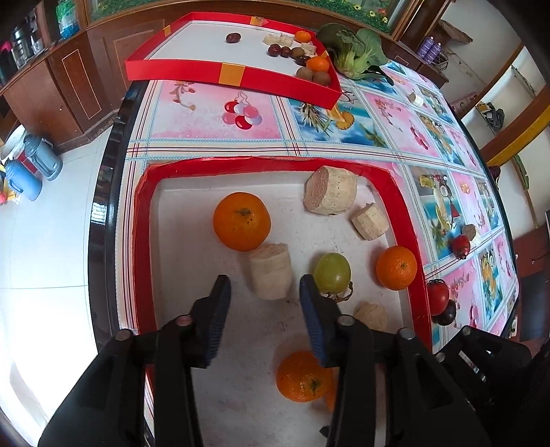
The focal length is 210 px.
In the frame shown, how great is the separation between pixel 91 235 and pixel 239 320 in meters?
0.134

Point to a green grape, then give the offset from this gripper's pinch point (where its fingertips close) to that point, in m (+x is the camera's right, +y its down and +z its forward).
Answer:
(332, 272), offset (0.043, -0.005, -0.004)

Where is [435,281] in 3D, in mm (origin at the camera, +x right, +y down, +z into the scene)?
(168, 55, 153)

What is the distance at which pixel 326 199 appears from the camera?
0.464 ft

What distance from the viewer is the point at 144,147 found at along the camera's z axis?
15.0cm

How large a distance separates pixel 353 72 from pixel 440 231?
27.6 cm

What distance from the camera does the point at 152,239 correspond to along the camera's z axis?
0.409 feet

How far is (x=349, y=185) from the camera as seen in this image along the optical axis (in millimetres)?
143

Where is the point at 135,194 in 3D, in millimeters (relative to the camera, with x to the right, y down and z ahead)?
(-75, -18, 106)

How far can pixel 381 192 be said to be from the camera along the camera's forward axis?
0.179 metres

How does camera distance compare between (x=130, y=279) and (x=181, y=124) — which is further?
(x=181, y=124)

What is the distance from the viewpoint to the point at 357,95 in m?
0.260

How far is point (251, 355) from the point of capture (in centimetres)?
11.9

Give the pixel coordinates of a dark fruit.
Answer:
(447, 315)

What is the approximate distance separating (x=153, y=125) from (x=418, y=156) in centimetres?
33.9

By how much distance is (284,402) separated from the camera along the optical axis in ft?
0.360

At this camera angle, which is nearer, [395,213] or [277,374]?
[277,374]

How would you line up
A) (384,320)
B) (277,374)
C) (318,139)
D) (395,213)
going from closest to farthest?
1. (277,374)
2. (384,320)
3. (395,213)
4. (318,139)

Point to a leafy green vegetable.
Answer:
(358, 52)

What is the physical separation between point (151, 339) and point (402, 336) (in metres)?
0.102

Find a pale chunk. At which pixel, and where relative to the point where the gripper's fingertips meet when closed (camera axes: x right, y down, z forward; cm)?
(271,272), offset (0.4, -0.7, -0.6)
